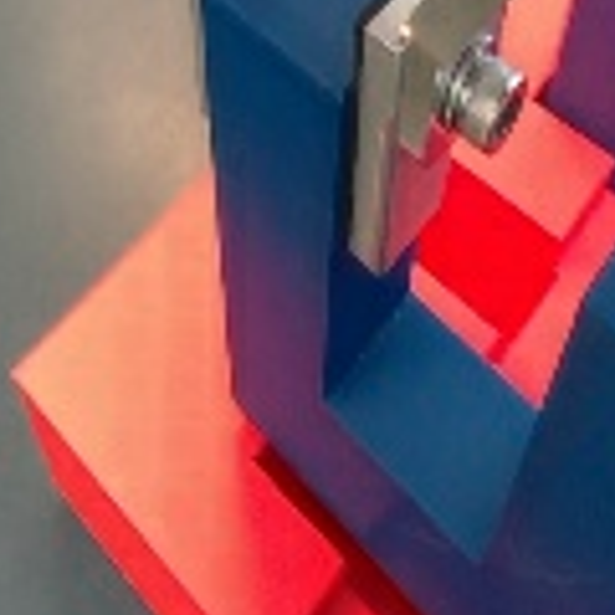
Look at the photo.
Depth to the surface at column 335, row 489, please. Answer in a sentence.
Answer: Along the camera's viewing axis, the surface at column 335, row 489 is 0.191 meters out.
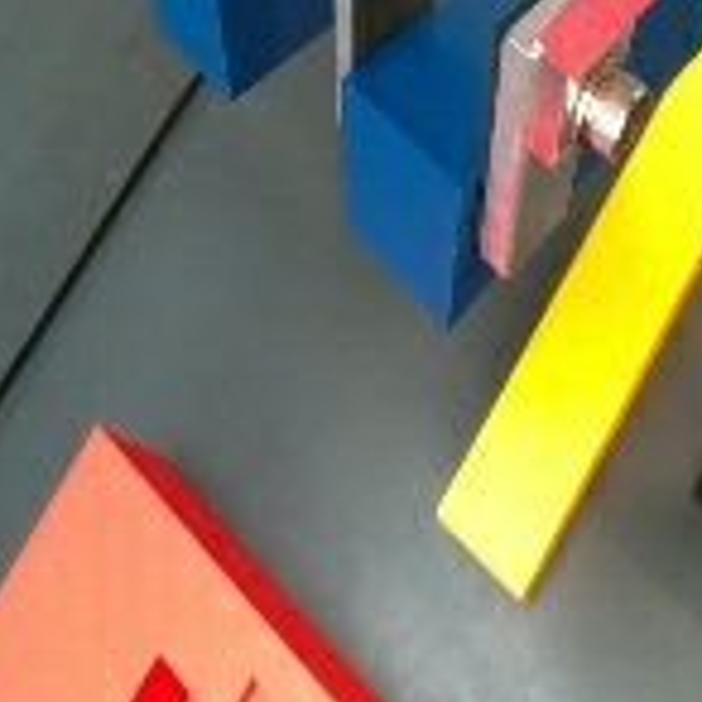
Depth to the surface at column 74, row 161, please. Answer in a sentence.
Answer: Along the camera's viewing axis, the surface at column 74, row 161 is 0.362 meters out.
